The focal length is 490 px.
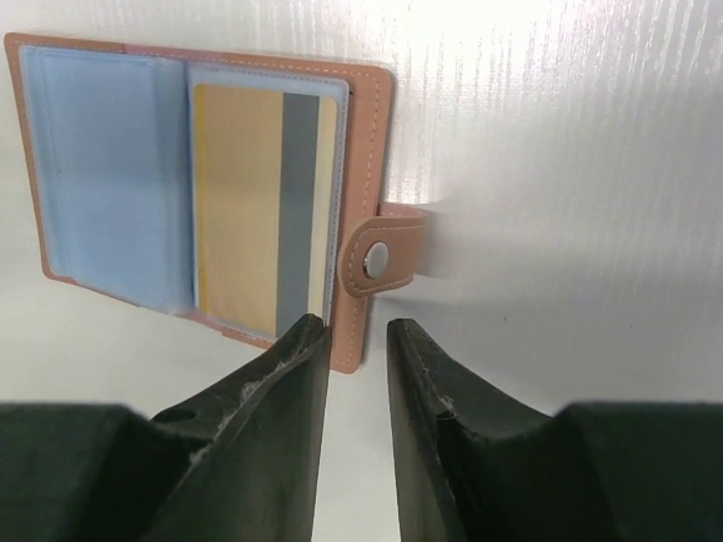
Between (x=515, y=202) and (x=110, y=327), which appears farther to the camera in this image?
(x=110, y=327)

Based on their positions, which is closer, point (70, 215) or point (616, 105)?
point (616, 105)

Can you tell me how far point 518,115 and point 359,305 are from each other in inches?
3.15

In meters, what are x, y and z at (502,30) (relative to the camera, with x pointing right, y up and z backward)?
(0.039, 0.065, -0.130)

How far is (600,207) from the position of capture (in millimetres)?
136

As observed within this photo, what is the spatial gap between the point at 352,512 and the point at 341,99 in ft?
0.548

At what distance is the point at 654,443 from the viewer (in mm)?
30

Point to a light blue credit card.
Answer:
[100,156]

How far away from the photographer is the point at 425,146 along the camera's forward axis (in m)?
0.147

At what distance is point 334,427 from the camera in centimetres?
19.6

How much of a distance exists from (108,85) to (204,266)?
7.2 centimetres

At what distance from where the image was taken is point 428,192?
151mm

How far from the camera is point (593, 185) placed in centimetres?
13.4

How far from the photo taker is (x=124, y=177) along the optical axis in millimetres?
181

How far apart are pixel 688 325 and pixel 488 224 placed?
64mm

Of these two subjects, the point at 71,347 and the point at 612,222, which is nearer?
the point at 612,222

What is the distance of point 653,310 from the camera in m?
0.139

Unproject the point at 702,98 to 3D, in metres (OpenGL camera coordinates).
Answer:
(0.086, 0.044, -0.119)
